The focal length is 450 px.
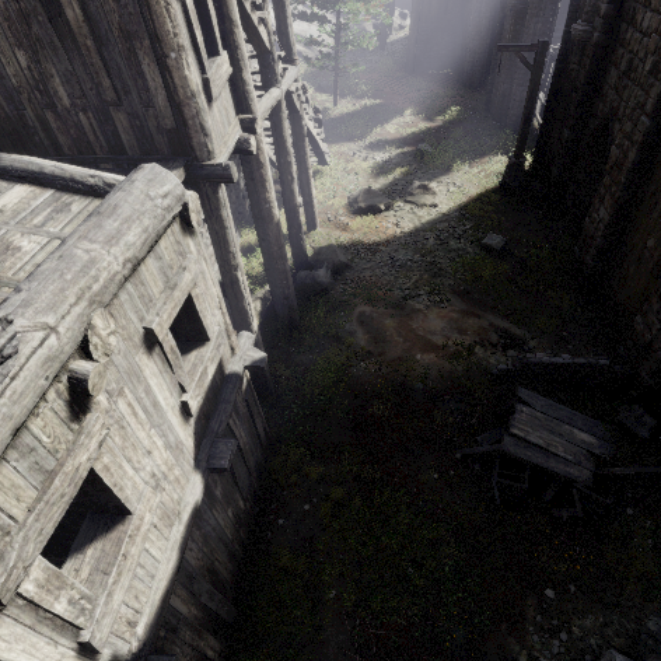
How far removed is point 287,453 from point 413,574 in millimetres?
3180

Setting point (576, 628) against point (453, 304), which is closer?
point (576, 628)

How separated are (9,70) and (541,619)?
435 inches

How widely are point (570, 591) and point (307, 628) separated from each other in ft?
14.1

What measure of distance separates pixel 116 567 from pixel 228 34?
26.2 feet

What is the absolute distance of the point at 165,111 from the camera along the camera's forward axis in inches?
259

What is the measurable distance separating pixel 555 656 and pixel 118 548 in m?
6.23

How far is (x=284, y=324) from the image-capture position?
453 inches

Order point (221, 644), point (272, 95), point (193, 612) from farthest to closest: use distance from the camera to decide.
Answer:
point (272, 95) > point (221, 644) > point (193, 612)

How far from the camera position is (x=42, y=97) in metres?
6.69

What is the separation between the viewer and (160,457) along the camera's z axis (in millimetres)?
4750

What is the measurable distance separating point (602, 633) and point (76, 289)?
841cm

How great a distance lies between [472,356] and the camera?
10.7 meters

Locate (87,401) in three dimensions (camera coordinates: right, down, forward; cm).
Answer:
(-193, 57, 367)

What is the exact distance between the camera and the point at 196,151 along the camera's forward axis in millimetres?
6891

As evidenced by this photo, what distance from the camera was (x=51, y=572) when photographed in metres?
3.20

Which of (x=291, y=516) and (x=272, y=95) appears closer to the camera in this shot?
(x=291, y=516)

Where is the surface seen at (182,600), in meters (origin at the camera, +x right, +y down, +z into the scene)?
(-1.67, 3.07, 5.07)

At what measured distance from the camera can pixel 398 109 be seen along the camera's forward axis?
23.9 m

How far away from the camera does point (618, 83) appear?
39.8ft

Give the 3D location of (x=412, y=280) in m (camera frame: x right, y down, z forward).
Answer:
(2.48, -1.46, 13.33)

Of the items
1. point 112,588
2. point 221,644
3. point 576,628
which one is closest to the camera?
point 112,588

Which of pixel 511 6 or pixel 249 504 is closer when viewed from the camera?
pixel 249 504
